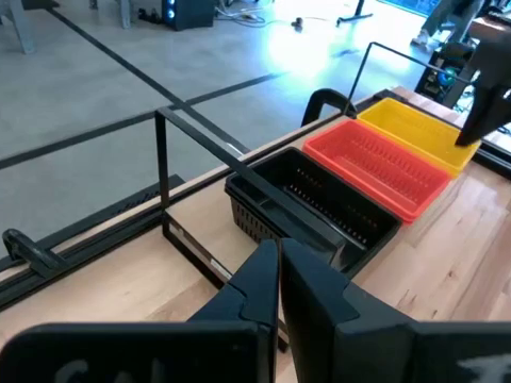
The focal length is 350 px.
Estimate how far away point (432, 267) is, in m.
0.465
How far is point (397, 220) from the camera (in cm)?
35.7
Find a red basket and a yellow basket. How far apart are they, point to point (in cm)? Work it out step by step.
Red basket: at (401, 181), depth ≈ 45.7 cm
Yellow basket: at (419, 132), depth ≈ 53.6 cm
Offset across the image ≈ 10.3 cm
Depth offset = 53.6 - 45.7 = 7.9 cm
Total distance = sqrt(offset across the image^2 + depth offset^2) = sqrt(10.3^2 + 7.9^2) = 13.0 cm
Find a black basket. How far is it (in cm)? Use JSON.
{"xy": [351, 214], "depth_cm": 39.5}
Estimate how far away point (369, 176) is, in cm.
48.0
